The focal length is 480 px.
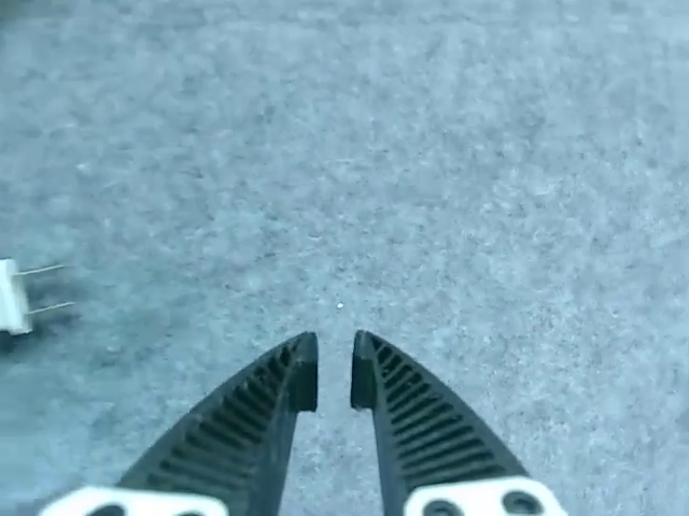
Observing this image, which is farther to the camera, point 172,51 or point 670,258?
point 670,258

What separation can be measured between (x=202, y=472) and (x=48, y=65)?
6.22 inches

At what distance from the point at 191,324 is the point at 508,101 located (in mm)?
163

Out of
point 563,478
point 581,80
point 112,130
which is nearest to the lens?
point 112,130

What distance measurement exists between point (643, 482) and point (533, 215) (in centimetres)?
12.7

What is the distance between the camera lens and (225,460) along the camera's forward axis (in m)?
0.085

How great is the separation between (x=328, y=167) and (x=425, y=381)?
0.356 feet

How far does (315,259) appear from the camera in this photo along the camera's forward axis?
0.616 ft

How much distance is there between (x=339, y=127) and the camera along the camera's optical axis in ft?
0.641

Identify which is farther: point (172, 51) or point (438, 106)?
point (438, 106)

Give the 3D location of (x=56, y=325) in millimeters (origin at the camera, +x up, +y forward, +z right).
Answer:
(-22, 162, -100)

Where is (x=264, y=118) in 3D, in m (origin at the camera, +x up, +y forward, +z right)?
(0.054, 0.188, -0.036)

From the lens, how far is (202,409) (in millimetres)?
96

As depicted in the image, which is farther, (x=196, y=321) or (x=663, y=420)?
(x=663, y=420)

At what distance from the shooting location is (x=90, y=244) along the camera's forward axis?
6.58 inches

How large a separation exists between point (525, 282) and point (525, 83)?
0.090 metres

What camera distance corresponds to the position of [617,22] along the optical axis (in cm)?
23.6

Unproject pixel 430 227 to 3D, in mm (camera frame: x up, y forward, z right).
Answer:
(13, 201, 30)

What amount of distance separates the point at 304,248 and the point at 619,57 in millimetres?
180

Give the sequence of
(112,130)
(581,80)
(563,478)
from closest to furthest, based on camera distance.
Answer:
(112,130) < (563,478) < (581,80)

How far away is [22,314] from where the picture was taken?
15.4cm

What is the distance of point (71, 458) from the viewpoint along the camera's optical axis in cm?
15.8

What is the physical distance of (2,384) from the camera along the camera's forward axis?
0.156 metres
